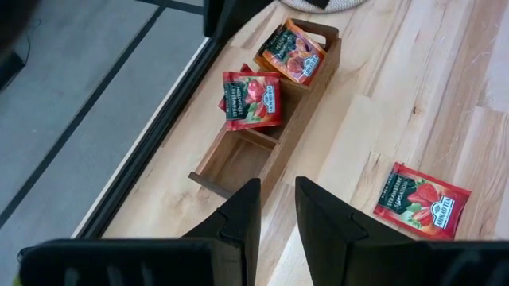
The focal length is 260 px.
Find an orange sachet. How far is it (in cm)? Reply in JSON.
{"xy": [293, 54], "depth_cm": 31.6}
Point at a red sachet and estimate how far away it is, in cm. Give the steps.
Position in the image: (252, 100)
Endpoints: (247, 65), (252, 127)
Size in the image = sqrt((252 - 247)^2 + (127 - 65)^2) = 62 px
Physical size: about 7.6 cm
Depth = focal length * physical size / size in the image = 260 * 7.6 / 62 = 31.9 cm
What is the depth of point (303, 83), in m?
0.316
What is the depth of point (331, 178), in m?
0.305
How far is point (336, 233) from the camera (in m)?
0.064
